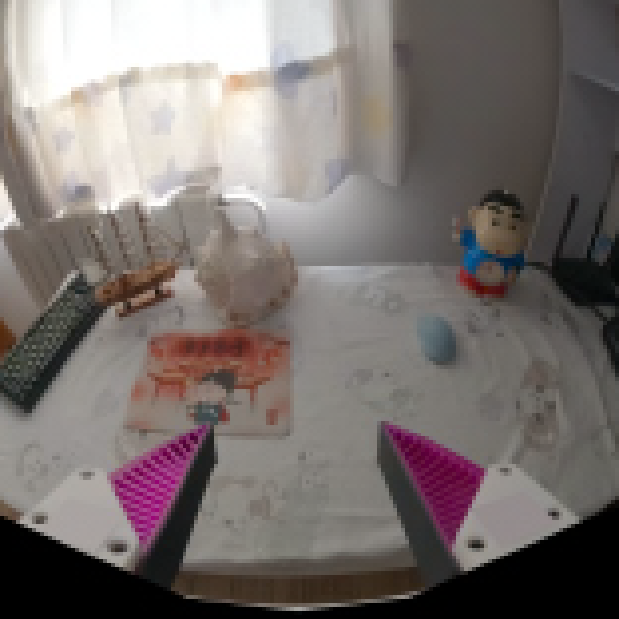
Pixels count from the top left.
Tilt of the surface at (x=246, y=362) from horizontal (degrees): 3
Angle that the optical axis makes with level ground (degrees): 44
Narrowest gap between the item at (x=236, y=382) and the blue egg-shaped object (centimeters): 22.8
